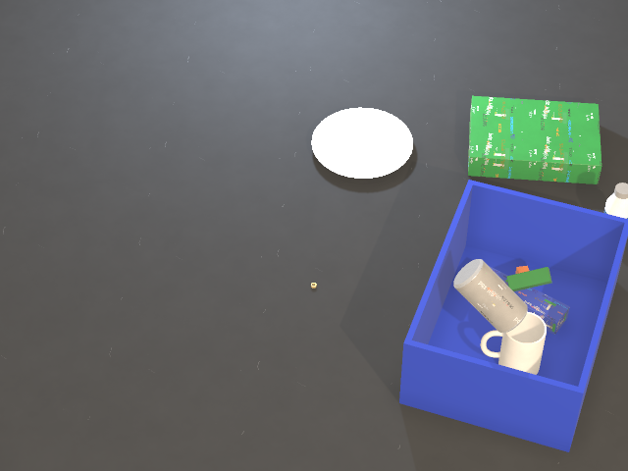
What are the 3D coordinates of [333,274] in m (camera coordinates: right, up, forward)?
(0.036, -0.073, 2.598)

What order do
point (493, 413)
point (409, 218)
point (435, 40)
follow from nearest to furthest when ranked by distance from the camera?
point (493, 413)
point (409, 218)
point (435, 40)

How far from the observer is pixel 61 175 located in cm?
277.6

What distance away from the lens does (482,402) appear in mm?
2316

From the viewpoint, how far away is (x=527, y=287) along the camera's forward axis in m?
2.503

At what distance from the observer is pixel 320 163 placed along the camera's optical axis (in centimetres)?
279.5

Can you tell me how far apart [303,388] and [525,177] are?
67.2 centimetres

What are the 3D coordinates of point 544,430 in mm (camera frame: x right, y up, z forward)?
(385, -326, 2311)

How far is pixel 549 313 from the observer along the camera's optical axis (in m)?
2.482

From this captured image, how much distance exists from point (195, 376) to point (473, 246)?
1.947ft

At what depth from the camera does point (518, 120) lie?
280.0 cm

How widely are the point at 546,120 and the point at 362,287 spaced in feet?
1.810

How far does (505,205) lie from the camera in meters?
2.525

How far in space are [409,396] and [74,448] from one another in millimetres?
578

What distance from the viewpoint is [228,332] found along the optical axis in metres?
2.506

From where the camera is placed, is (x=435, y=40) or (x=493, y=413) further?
(x=435, y=40)

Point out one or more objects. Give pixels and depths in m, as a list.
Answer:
- mug [520,344]: 2.353 m
- plate [362,142]: 2.829 m

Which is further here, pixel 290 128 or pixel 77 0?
pixel 77 0
